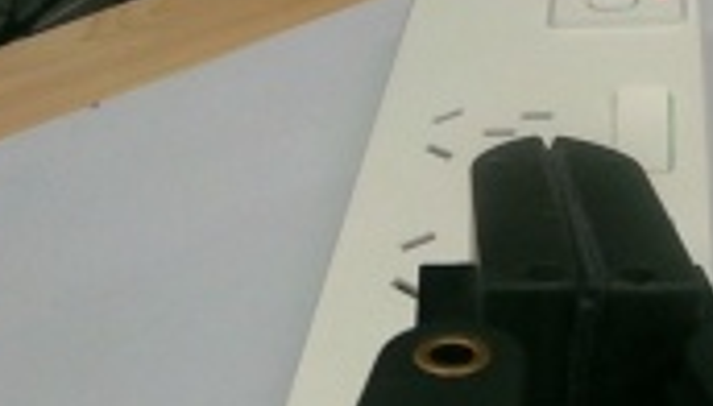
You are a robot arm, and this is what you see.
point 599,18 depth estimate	10 inches
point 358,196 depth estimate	9 inches
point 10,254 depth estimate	11 inches
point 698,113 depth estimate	9 inches
